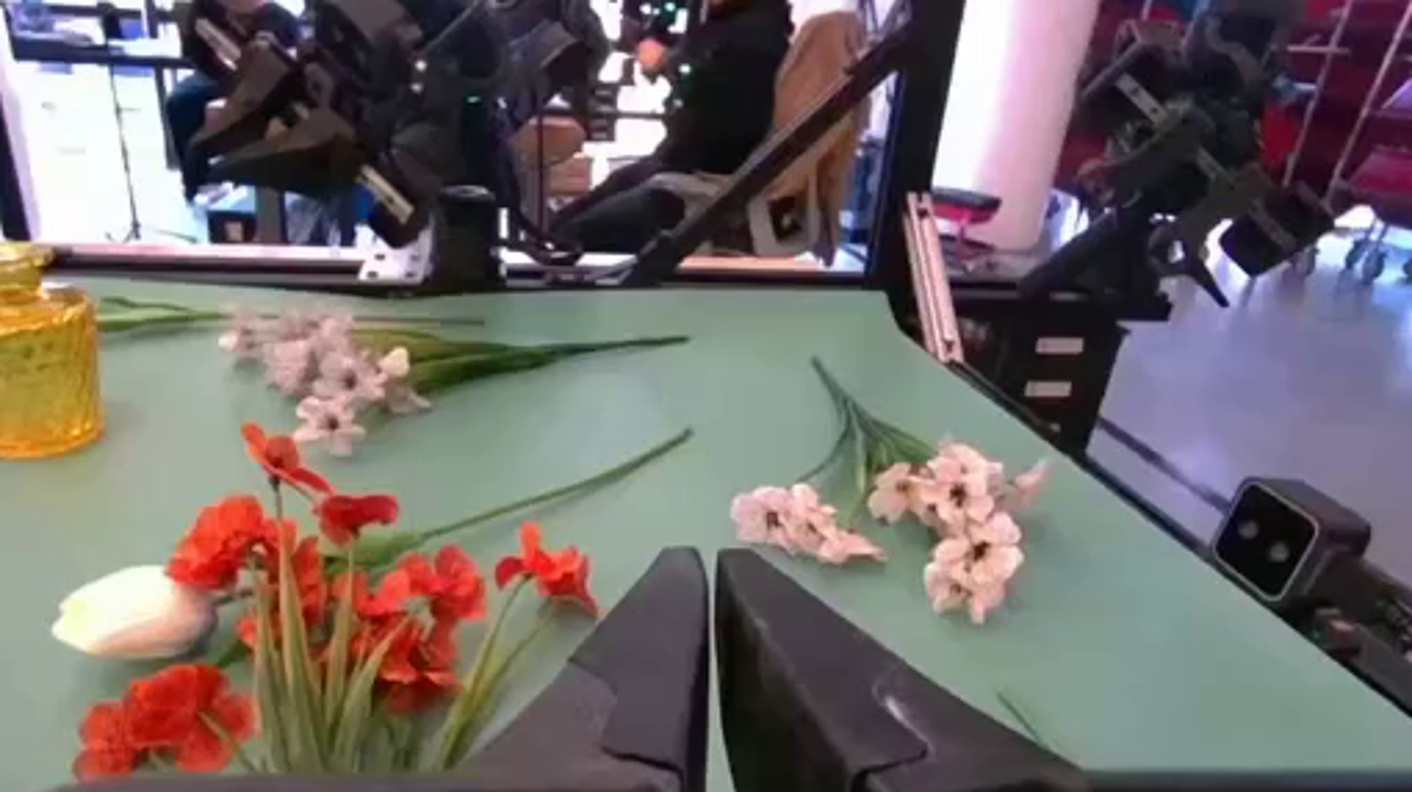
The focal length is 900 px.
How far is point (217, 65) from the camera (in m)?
0.537
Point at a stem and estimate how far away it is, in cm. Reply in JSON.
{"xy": [663, 447], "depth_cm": 51.1}
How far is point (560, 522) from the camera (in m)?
0.431
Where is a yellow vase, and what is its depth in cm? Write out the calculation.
Location: (12, 330)
Edges: (5, 244), (17, 456)
Size in the image = sqrt((17 - 5)^2 + (456 - 244)^2) = 212 px
Physical size ≈ 10.7 cm
Distance = focal length * physical size / size in the image = 900 * 10.7 / 212 = 45.4 cm
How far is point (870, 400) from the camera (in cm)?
59.1
